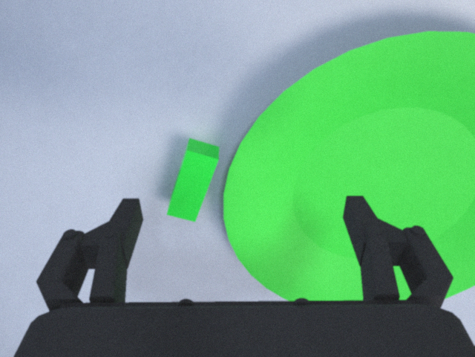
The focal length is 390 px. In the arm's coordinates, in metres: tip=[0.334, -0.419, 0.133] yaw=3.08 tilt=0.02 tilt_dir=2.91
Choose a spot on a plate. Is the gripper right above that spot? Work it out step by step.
Plate: pixel (366, 145)
Going straight down, the gripper lands at: (240, 144)
Error right in the picture ≈ 0.076 m
Error up in the picture ≈ -0.011 m
Picture right, in the arm's axes = (cos(yaw), sin(yaw)) = (cos(3.08), sin(3.08)) = (-0.998, 0.062)
Picture up, in the arm's axes = (-sin(yaw), cos(yaw)) = (-0.062, -0.998)
Move = error right × picture right + error up × picture up = 0.076 × (-0.998, 0.062) + (-0.011) × (-0.062, -0.998) = (-0.075, 0.016) m
New position = tip + move = (0.334, -0.419) + (-0.075, 0.016) = (0.259, -0.403) m
Distance to move = √((-0.075)² + 0.016²) = 0.077 m
Lined up (within 0.02 m)? 0.077 ≥ 0.02, so no
